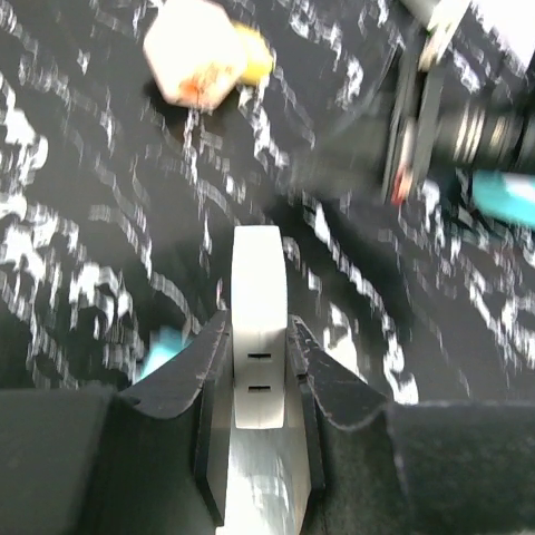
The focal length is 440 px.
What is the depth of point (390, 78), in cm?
28.3
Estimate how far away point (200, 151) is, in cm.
36.8
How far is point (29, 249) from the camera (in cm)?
30.1
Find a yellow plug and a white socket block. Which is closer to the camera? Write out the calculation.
Yellow plug: at (261, 61), depth ≈ 38.3 cm
White socket block: at (194, 52), depth ≈ 32.2 cm
Comparison: 32.2 < 38.3
Answer: white socket block
